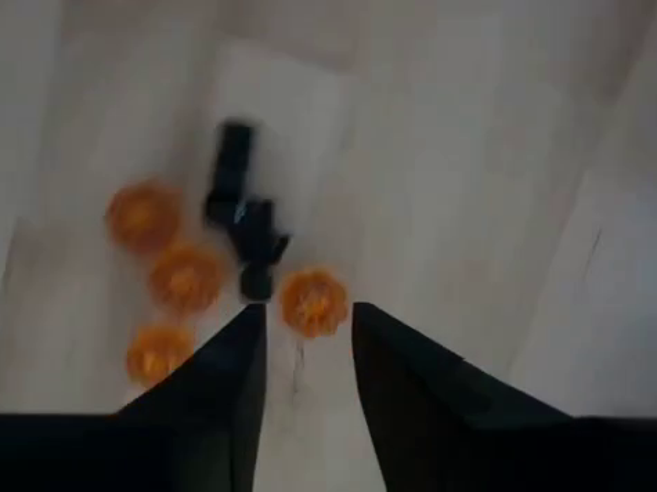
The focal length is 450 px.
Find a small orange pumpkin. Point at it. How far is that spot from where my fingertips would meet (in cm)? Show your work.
Where the fingertips would meet: pixel (308, 321), depth ~ 10.9 cm
Small orange pumpkin: pixel (159, 351), depth ~ 15.2 cm
Forward = object depth - fingertip depth = 15.2 - 10.9 = 4.3 cm
Right of the fingertips ~ -4.6 cm
Down from the fingertips ~ 1.8 cm
Total distance = sqrt(forward**2 + right**2 + down**2) = sqrt(4.3**2 + (-4.6)**2 + 1.8**2) = 6.5 cm
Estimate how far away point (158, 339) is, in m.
0.153
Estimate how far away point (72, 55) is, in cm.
13.9
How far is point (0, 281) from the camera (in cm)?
14.8
